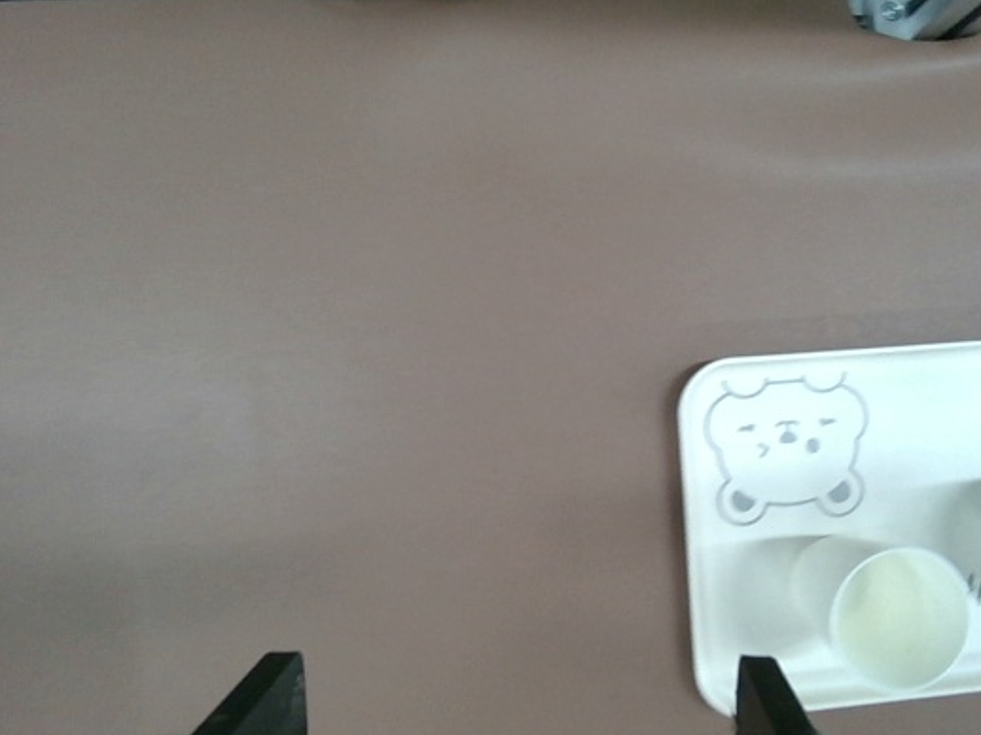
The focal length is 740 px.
How far ahead of your fingertips is the cream bear tray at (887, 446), counting only the way the gripper faces? Roughly is fine. -> About 299mm
Which way, and how far, should the hand shift sideways to be centered on the cream bear tray? Roughly is fine. -> 212mm to the right
Teleop question: on the wrist feed, do I drive up or down to aim at the cream bear tray? -> Up
